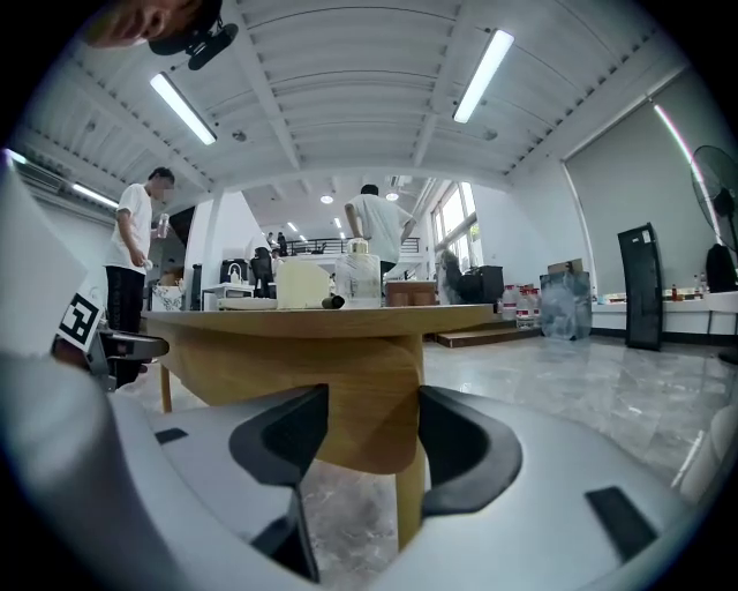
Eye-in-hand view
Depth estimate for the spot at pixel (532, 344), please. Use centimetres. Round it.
about 147 centimetres
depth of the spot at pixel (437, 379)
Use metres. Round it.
about 1.03 metres
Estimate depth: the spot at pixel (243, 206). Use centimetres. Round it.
about 381 centimetres
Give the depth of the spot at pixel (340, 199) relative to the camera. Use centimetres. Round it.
about 640 centimetres
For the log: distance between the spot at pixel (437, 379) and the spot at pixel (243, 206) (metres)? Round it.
about 5.67 metres
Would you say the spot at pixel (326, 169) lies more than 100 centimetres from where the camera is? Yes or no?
yes
